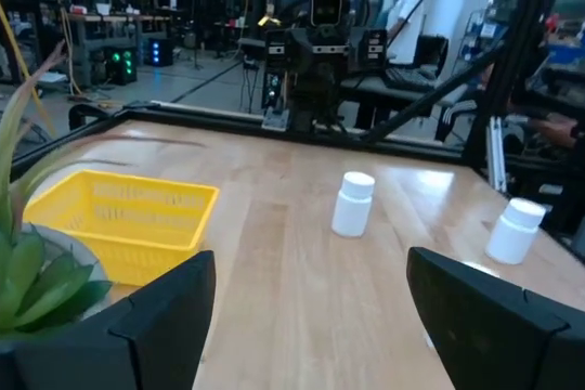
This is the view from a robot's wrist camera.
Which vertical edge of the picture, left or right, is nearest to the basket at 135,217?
left
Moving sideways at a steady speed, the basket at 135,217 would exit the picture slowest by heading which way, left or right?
right
